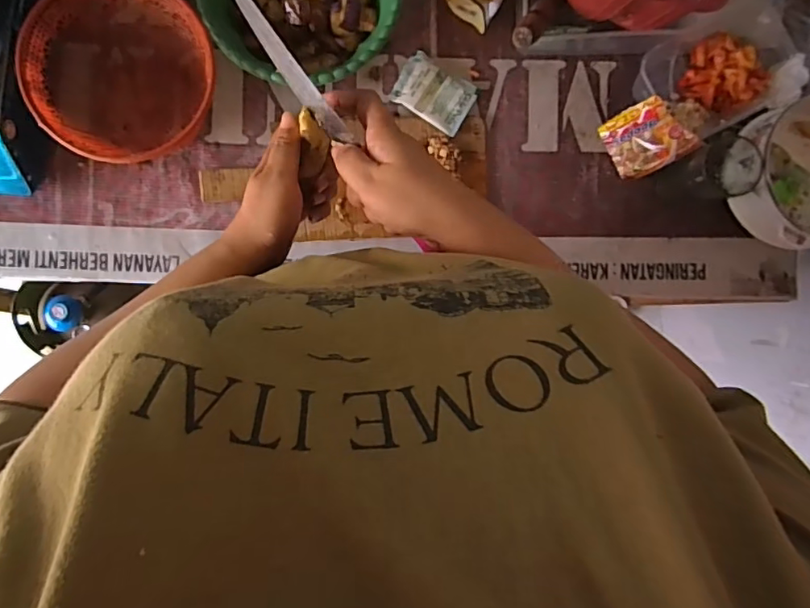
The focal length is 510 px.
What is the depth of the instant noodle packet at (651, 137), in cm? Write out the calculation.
Opposite edges: (609, 157), (702, 110)
Real size ≈ 12.3 cm
Apparent size = √((702 − 609)² + (157 − 110)²) = 104 px
Depth = focal length × real size ÷ apparent size = 510 × 12.3 ÷ 104 = 60.3 cm
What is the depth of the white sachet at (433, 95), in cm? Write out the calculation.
Opposite edges: (400, 71), (469, 114)
Real size ≈ 10.0 cm
Apparent size = √((469 − 400)² + (114 − 71)²) = 81 px
Depth = focal length × real size ÷ apparent size = 510 × 10.0 ÷ 81 = 63.0 cm
